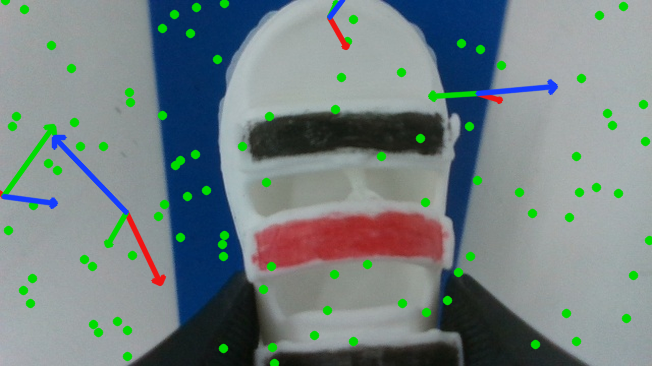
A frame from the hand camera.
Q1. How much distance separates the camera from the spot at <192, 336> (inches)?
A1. 3

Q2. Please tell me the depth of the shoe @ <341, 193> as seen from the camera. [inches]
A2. 4

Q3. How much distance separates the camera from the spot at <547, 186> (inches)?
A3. 7

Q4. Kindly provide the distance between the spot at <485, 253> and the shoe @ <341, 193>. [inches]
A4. 4

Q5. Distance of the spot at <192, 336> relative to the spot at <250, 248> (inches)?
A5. 1

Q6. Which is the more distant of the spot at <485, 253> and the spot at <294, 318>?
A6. spot at <485, 253>

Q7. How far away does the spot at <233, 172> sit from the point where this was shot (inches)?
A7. 4

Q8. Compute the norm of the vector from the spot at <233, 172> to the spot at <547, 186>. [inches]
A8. 5

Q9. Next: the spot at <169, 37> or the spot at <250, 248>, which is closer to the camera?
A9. spot at <250, 248>

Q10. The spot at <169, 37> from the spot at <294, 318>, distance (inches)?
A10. 4

